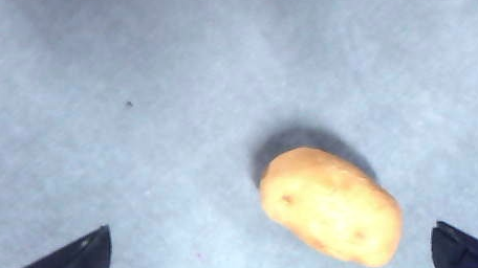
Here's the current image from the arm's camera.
Lateral offset, tool tip to the potato at pixel (314, 193)? Roughly is fine.
Right 24 millimetres.

210 millimetres forward along the gripper axis — would that still leave it short of the potato at pixel (314, 193)? Yes or no?
No.

